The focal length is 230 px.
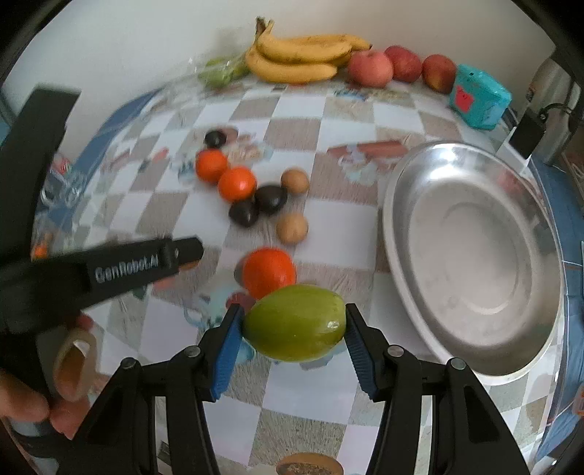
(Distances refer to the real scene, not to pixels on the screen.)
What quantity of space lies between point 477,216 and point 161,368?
0.918 feet

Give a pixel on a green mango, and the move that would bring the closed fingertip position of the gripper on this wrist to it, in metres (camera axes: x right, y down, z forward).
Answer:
(295, 322), offset (0.001, -0.005, -0.034)

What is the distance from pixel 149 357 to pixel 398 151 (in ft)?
1.107

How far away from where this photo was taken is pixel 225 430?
13.6 cm

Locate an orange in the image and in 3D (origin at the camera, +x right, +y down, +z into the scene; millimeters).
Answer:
[268,272], at (-15, 14, 148)

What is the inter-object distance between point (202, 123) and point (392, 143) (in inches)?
10.71

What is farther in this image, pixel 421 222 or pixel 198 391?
pixel 421 222

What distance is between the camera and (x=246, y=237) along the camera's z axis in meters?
0.199

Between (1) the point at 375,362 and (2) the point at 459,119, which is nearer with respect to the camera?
(1) the point at 375,362

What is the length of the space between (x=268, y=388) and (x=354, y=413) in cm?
6.9

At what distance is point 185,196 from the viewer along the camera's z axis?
233 millimetres

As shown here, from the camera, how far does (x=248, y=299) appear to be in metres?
0.177

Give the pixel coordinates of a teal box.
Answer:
(477, 96)

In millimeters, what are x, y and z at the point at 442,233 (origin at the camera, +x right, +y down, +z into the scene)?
(139, -17, 172)

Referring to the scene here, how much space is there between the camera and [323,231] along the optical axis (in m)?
0.191

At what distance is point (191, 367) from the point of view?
6.7 centimetres

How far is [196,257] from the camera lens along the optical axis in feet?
0.514

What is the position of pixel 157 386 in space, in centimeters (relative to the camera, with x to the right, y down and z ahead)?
(-5.0, 5.1, 6.2)

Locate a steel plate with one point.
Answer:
(470, 255)

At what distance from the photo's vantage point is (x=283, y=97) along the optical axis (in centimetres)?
27.6

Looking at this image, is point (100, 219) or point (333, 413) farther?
point (100, 219)
